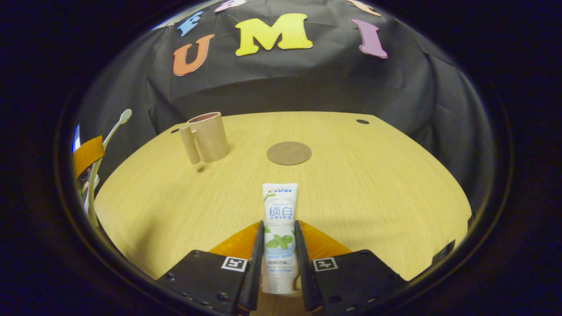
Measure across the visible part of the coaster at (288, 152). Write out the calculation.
True size ≈ 9.5 cm
Edge pixels: (266, 155), (311, 151)
Size in pixels = √((311 − 266)² + (155 − 151)²) = 45 px
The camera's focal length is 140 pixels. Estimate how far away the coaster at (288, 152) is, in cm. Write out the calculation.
Depth = focal length × true size ÷ size in pixels = 140 × 9.5 ÷ 45 = 29.6 cm
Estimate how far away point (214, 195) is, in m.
0.195
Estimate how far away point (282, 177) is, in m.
0.226
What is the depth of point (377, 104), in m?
0.498
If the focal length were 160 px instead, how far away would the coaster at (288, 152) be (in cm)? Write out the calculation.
Depth = focal length × true size ÷ size in pixels = 160 × 9.5 ÷ 45 = 33.8 cm
